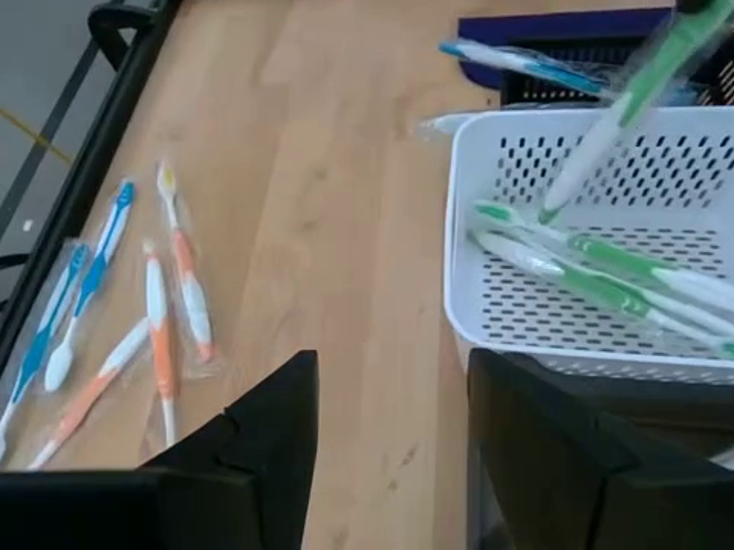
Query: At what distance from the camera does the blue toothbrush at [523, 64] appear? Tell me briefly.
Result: In this image, the depth of the blue toothbrush at [523, 64] is roughly 34.7 cm.
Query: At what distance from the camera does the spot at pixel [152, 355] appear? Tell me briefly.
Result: In this image, the depth of the spot at pixel [152, 355] is roughly 33.9 cm.
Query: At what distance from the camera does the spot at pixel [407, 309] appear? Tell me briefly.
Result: In this image, the depth of the spot at pixel [407, 309] is roughly 33.3 cm.
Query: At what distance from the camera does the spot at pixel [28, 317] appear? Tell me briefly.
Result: In this image, the depth of the spot at pixel [28, 317] is roughly 34.8 cm.
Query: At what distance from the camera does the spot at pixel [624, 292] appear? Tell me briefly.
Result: In this image, the depth of the spot at pixel [624, 292] is roughly 28.7 cm.
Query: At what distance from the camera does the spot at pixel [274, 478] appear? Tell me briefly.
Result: In this image, the depth of the spot at pixel [274, 478] is roughly 6.7 cm.
